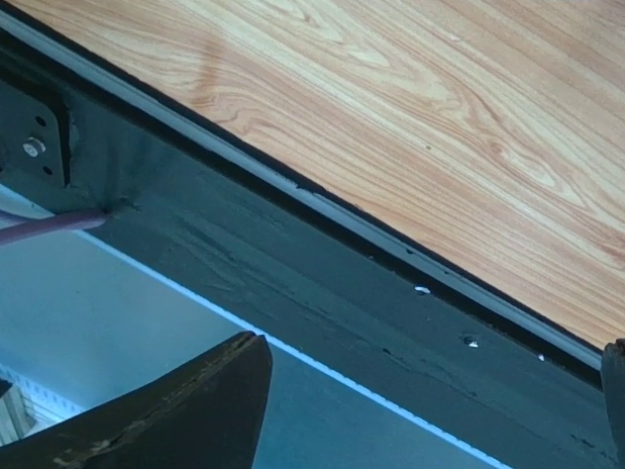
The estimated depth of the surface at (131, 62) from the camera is 32.3 centimeters.
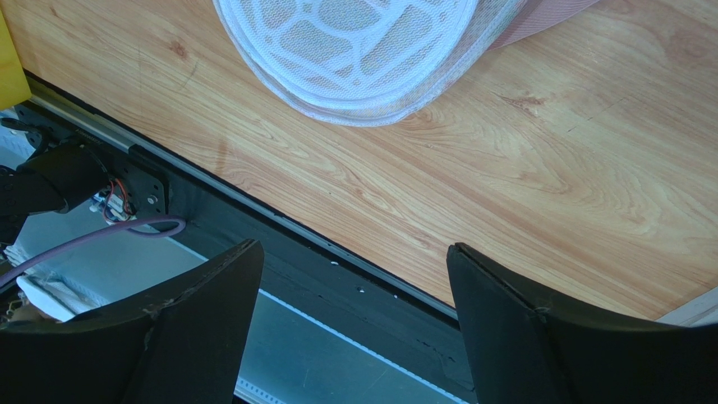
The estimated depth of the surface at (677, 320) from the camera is 26.2 centimeters.
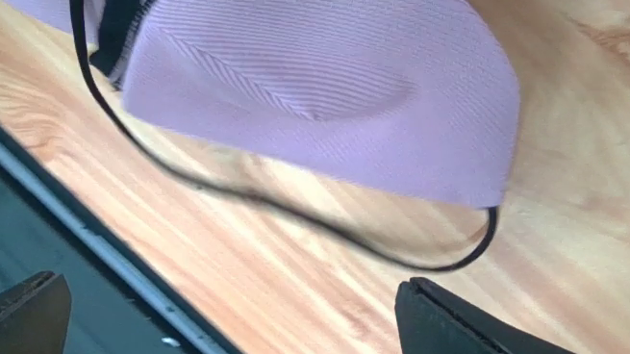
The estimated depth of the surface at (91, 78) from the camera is 28.6 centimeters.
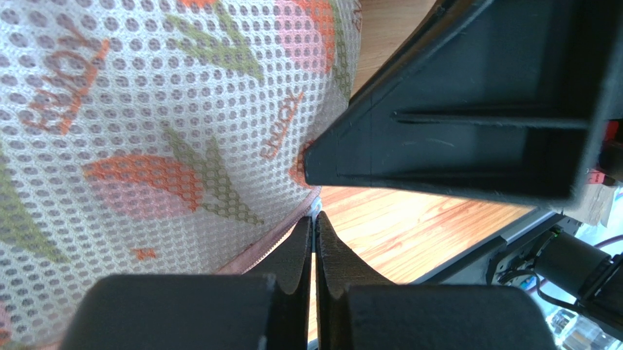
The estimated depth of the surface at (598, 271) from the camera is 34.2 centimeters.
